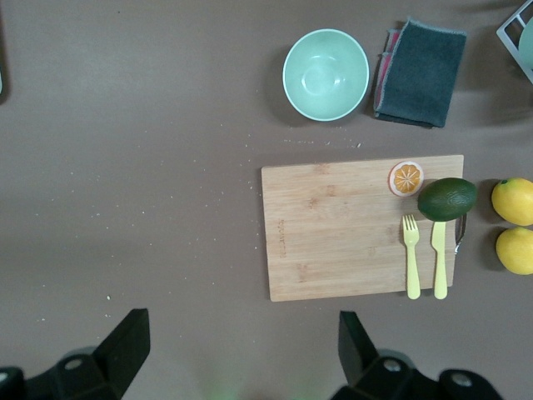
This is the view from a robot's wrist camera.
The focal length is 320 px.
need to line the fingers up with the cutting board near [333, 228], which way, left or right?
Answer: right
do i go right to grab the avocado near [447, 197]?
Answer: yes
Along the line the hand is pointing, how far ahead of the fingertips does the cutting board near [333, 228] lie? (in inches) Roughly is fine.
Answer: 15
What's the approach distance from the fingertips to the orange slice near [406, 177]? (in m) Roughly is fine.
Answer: 0.36
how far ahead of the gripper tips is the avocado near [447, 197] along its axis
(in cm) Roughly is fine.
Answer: 31
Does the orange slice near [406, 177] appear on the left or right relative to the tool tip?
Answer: right
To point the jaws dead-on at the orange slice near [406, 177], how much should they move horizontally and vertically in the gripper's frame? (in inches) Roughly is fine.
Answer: right by 9, then up by 2
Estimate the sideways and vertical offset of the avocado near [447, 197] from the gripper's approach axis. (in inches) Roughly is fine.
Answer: right by 11, then up by 1
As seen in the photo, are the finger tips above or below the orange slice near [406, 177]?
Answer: below
